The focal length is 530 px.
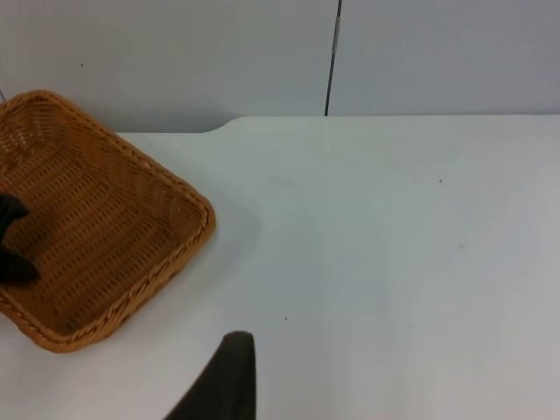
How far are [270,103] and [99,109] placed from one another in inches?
8.53

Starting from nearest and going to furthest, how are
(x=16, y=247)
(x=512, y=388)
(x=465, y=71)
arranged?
(x=512, y=388)
(x=16, y=247)
(x=465, y=71)

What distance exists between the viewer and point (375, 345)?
1.650ft

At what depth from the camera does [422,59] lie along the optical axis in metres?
0.62

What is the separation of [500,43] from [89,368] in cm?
54.9

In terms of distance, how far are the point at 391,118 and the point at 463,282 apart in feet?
0.80

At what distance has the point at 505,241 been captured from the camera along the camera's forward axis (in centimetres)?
57.4

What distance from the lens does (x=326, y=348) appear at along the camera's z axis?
500mm

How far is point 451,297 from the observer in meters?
0.53

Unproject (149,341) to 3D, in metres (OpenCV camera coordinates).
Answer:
(-0.122, 0.110, 0.504)

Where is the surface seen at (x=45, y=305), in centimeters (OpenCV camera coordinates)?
(-22.1, 7.7, 51.1)

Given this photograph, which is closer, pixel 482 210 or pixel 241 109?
pixel 482 210

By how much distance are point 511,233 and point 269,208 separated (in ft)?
0.87

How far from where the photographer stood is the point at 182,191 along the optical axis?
526 millimetres

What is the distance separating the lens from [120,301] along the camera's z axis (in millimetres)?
446

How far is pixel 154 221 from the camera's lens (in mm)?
577

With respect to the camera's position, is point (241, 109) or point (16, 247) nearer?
point (16, 247)
